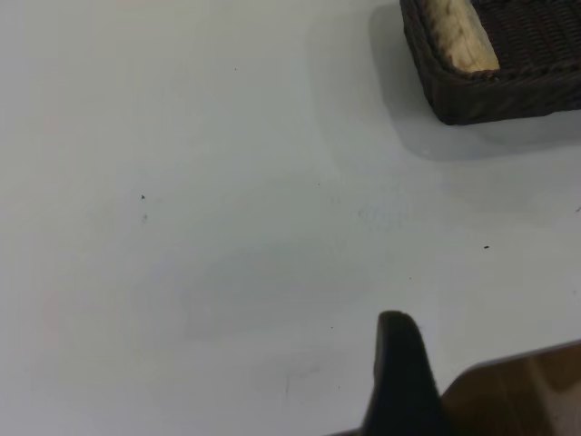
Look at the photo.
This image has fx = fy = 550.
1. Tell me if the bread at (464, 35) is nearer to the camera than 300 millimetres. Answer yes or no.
No
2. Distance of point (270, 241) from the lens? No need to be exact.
475 millimetres
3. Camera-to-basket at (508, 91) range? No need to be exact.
431 millimetres
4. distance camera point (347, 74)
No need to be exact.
552 millimetres
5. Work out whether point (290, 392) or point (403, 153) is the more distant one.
Point (403, 153)
